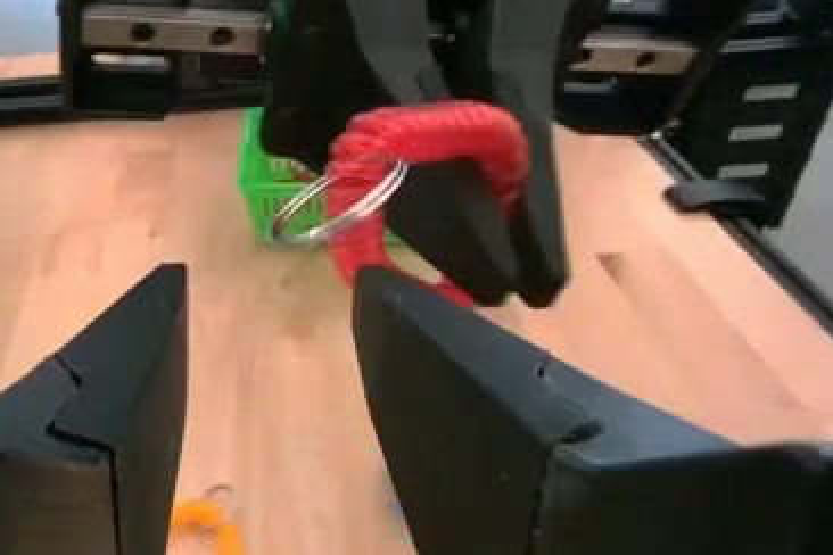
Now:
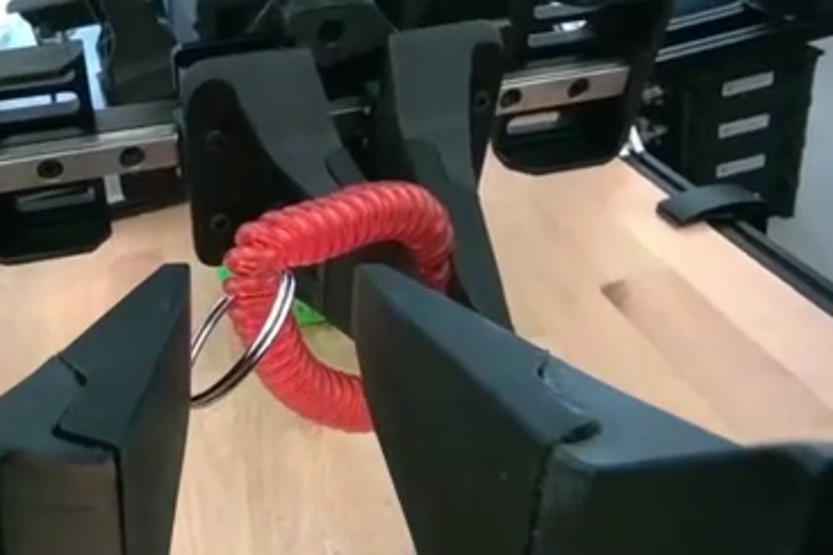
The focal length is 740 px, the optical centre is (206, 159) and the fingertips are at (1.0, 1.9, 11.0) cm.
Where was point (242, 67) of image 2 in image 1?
out of view
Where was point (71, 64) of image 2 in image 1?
out of view
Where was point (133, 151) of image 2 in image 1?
[223, 32]
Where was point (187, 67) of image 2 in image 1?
out of view
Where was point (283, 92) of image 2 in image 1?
[388, 2]
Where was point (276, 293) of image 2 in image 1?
[382, 178]
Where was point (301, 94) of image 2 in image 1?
[404, 8]
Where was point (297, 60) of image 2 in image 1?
out of view
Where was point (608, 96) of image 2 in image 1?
[670, 73]
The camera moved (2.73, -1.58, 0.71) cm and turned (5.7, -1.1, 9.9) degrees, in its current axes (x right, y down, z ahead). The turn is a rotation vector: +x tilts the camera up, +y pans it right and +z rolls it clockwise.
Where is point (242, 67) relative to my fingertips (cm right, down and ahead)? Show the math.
In image 1: out of view, so can't triangulate
Estimated depth ≈ 16.1 cm
Right of the camera = (x - centre x) · depth / focal length = (242 - 206) · 16.1 / 740 = 0.8 cm
Down from the camera = (y - centre y) · depth / focal length = (67 - 159) · 16.1 / 740 = -2.0 cm
Offset = (right, down, depth) - fingertips = (0.8, -2.0, 16.1) - (1.0, 1.9, 11.0) = (-0.2, -3.9, 5.1) cm
Would the fingertips close on that exact spot? no
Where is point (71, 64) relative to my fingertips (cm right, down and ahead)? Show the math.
In image 1: out of view, so can't triangulate
Estimated depth ≈ 17.6 cm
Right of the camera = (x - centre x) · depth / focal length = (71 - 206) · 17.6 / 740 = -3.2 cm
Down from the camera = (y - centre y) · depth / focal length = (64 - 159) · 17.6 / 740 = -2.3 cm
Offset = (right, down, depth) - fingertips = (-3.2, -2.3, 17.6) - (1.0, 1.9, 11.0) = (-4.2, -4.2, 6.6) cm
Would the fingertips close on that exact spot? no
